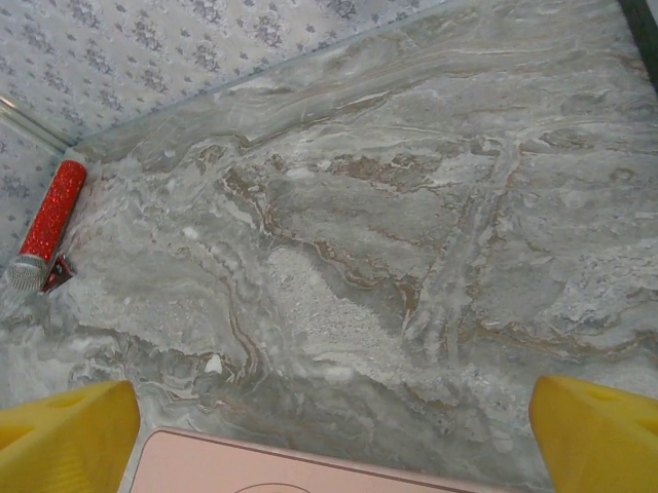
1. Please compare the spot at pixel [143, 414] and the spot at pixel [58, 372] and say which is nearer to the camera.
spot at pixel [143, 414]
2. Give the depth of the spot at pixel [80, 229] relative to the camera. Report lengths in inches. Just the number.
24.6
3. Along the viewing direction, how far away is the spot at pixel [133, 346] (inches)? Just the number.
17.6
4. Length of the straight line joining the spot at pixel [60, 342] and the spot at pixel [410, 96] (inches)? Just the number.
20.8
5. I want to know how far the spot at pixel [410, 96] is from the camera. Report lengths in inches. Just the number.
16.8
